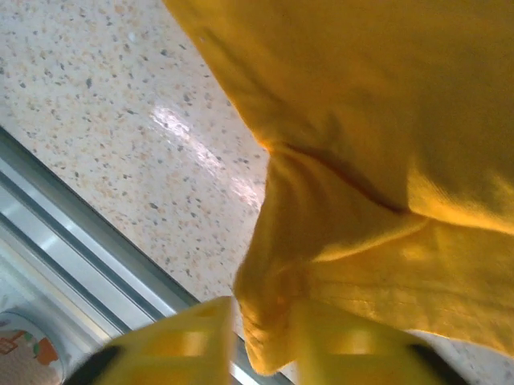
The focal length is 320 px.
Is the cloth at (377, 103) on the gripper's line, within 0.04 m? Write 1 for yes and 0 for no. 0
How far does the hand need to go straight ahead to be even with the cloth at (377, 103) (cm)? 5.2 cm in the pointing direction.
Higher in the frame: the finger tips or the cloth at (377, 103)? In the frame, the cloth at (377, 103) appears higher than the finger tips.
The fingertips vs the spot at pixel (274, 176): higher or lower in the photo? In the photo, the fingertips appear lower than the spot at pixel (274, 176).
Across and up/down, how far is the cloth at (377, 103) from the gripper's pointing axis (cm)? It's 4.3 cm to the right and 5.1 cm up.
